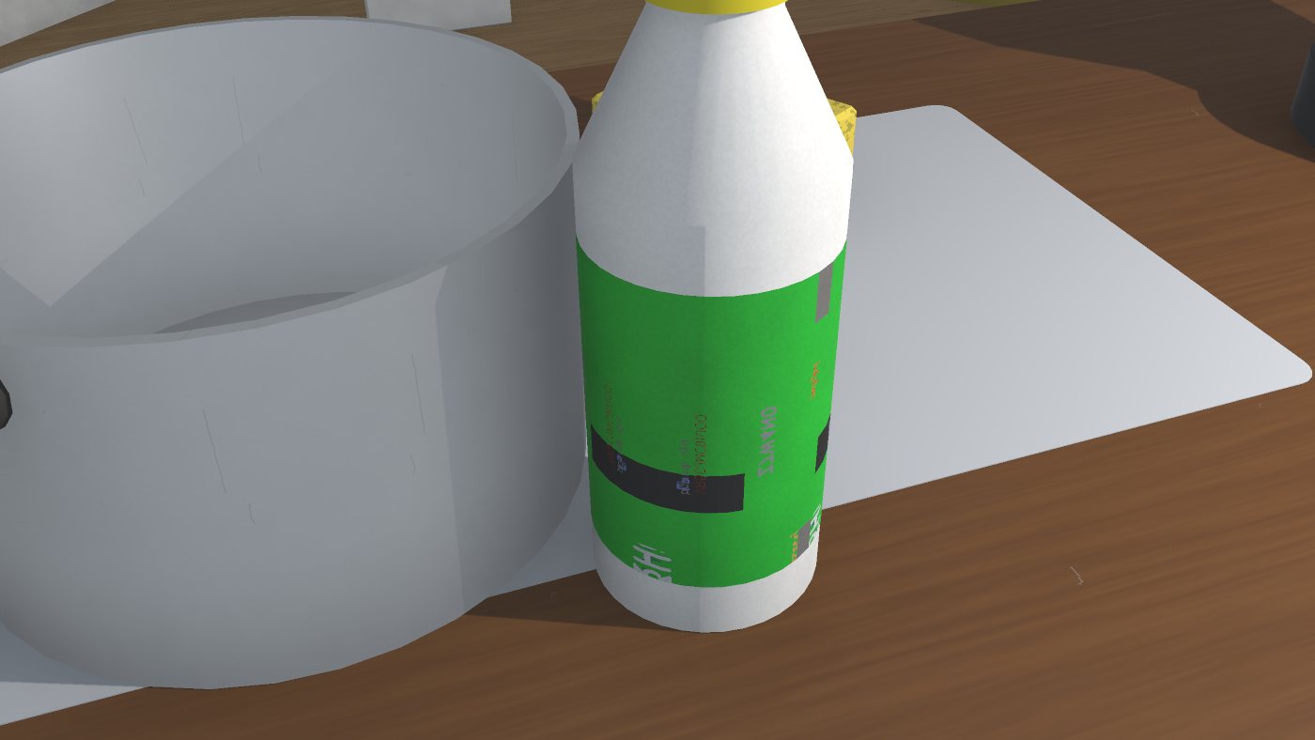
- Euclidean the spot at [619, 35]–the spot at [193, 647] (cm): 278.0
- camera proximity the spot at [619, 35] vs the spot at [221, 620]: spot at [221, 620]
- the spot at [193, 647] depth (cm): 26.5
- measured distance the spot at [339, 689] to the spot at [589, 245] (cm): 11.7
- the spot at [379, 552] distance from the spot at [348, 469] (cm): 2.6
- measured depth of the spot at [339, 689] (cm): 27.3
- lens-to-spot at [348, 469] distance (cm): 24.7
